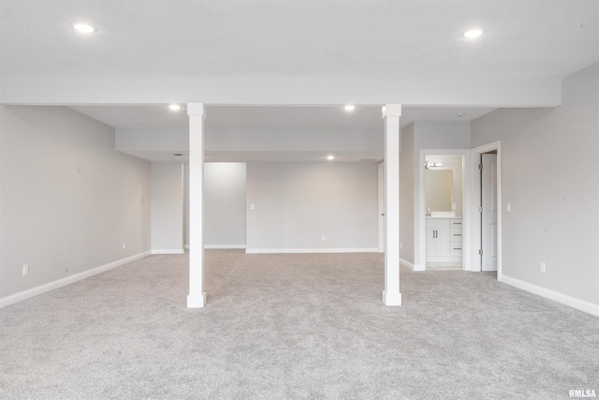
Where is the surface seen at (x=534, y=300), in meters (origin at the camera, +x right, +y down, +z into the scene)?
(2.73, 1.16, 4.05)

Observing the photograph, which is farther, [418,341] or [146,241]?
[146,241]

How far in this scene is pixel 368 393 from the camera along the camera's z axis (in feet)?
6.75

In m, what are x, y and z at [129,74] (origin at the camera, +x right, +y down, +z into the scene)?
(-1.83, -1.35, 3.75)

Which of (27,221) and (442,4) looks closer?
(442,4)

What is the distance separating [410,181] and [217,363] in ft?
15.2

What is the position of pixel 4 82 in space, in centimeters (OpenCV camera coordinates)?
(-318, -126, 375)

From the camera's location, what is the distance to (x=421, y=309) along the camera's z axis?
3715 millimetres

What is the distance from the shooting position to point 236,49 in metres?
3.15

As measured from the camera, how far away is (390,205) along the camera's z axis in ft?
12.9

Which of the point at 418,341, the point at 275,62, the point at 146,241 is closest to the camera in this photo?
the point at 418,341

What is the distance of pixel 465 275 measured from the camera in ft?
17.9

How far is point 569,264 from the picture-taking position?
3.83 m

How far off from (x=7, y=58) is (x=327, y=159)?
224 inches

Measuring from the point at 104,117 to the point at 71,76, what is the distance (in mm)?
1830

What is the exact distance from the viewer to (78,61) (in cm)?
339

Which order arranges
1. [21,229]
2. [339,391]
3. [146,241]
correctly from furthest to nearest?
[146,241] → [21,229] → [339,391]

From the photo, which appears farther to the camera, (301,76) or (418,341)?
(301,76)

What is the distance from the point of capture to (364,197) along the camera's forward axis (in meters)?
8.28

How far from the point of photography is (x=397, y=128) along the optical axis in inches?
157

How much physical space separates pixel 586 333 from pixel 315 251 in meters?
5.60

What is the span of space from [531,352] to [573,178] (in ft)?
7.14

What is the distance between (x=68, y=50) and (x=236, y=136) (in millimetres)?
3347
